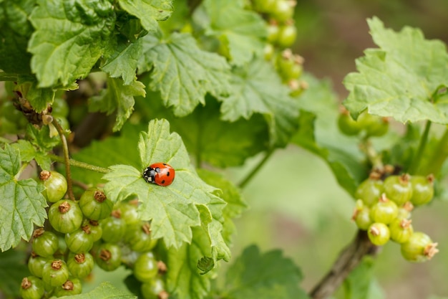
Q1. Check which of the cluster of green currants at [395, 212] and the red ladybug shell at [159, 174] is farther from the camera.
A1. Looks like the cluster of green currants.

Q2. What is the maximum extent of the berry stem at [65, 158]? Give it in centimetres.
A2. It's 1.8 centimetres long.

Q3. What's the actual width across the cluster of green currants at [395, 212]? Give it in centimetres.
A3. About 2.1 centimetres across.

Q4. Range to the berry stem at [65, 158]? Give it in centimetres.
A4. Roughly 19.2 centimetres from the viewpoint.

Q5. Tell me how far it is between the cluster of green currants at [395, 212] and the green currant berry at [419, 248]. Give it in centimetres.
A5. It's about 1.1 centimetres.

